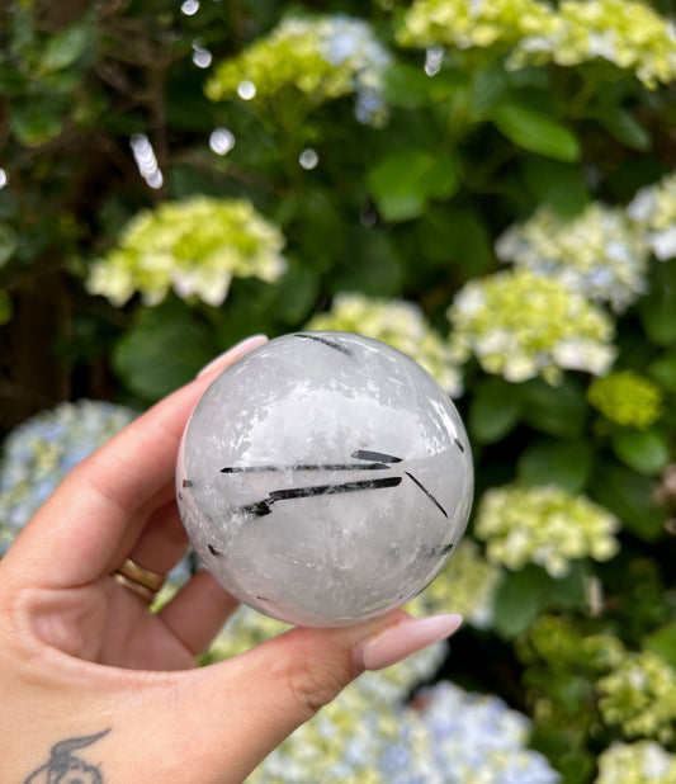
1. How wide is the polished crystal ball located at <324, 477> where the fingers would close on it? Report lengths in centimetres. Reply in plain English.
The real width of the polished crystal ball located at <324, 477> is roughly 6.3 centimeters.
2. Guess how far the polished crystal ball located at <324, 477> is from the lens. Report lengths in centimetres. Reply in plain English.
The camera sees the polished crystal ball located at <324, 477> at a depth of 23.4 centimeters.
